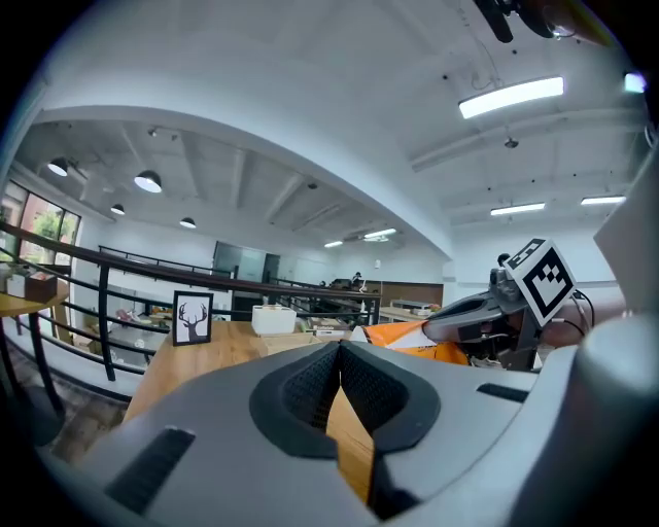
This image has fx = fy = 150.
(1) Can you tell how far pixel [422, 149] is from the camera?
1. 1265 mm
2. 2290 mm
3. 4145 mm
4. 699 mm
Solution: 2
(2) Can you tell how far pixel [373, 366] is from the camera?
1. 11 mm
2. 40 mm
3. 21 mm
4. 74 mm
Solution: 4
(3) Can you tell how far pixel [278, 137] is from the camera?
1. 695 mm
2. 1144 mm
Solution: 2
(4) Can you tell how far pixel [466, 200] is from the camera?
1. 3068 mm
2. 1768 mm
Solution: 1
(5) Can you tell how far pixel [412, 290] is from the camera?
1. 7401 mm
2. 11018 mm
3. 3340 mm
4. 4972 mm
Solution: 4
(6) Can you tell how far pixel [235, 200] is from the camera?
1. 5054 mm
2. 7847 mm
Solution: 1
